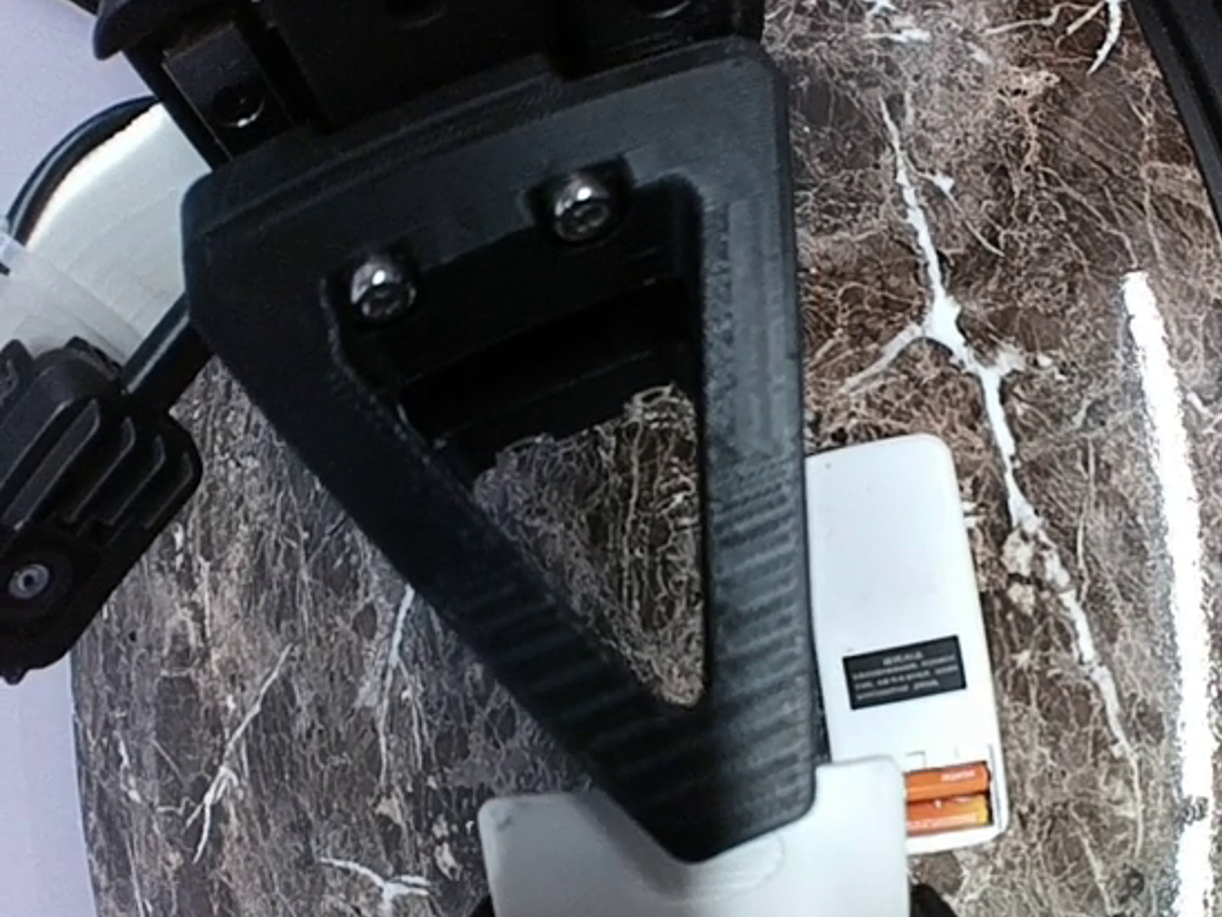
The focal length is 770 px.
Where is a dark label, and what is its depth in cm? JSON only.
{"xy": [928, 668], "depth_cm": 22.4}
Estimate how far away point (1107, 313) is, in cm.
23.2
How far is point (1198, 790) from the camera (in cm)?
20.4
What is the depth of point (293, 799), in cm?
32.9
